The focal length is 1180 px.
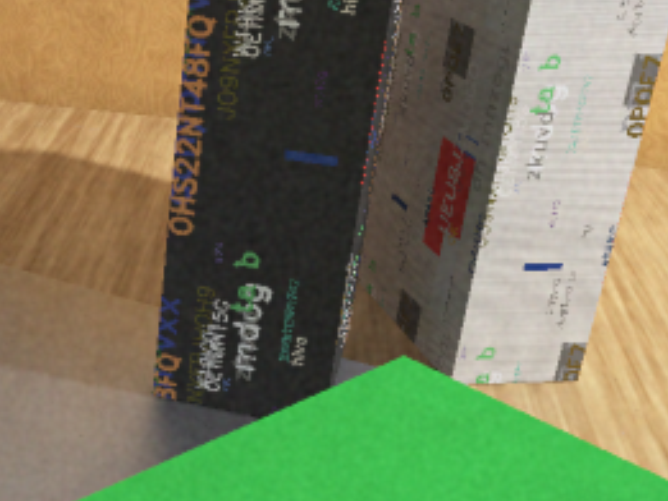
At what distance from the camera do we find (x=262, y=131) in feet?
1.37

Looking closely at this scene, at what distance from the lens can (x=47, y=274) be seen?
1.822 ft

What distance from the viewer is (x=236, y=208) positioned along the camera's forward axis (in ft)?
1.40

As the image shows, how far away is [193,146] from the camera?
0.42 meters

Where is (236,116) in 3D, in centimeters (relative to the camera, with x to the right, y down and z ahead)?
(-3.3, -4.7, 41.5)

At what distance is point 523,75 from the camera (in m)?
0.46

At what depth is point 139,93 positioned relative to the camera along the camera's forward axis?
2.727 feet

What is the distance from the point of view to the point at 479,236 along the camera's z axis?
19.20 inches

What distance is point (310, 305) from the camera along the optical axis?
438 mm
